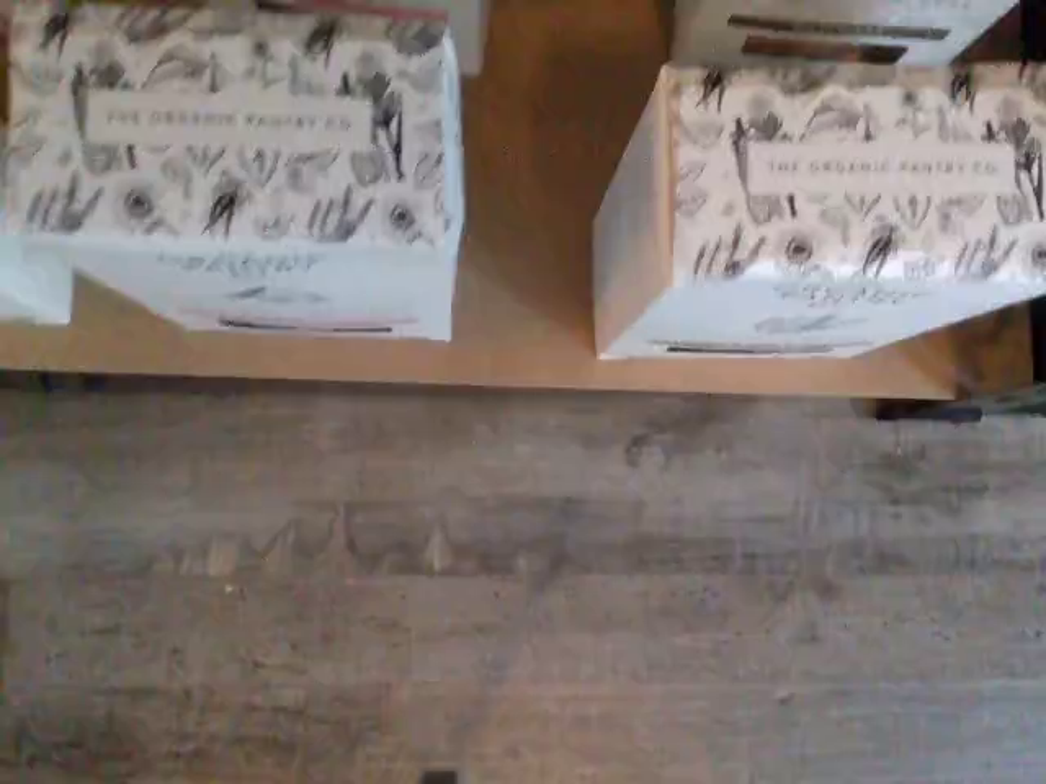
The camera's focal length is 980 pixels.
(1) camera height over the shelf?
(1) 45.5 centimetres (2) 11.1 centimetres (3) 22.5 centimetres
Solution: (1)
